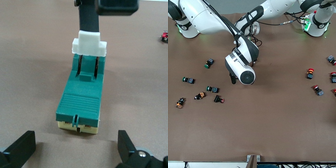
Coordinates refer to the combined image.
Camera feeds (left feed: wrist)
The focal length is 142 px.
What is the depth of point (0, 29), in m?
0.348
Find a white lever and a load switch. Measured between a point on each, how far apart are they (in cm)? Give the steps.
White lever: at (89, 43), depth ≈ 16.8 cm
Load switch: at (83, 96), depth ≈ 15.5 cm
Gap in the image plane ≈ 6.2 cm
Depth gap = 16.8 - 15.5 = 1.3 cm
Total distance = sqrt(gap in the image plane^2 + depth gap^2) = sqrt(6.2^2 + 1.3^2) = 6.3 cm
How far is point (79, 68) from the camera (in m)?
0.190
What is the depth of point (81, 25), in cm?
16.2
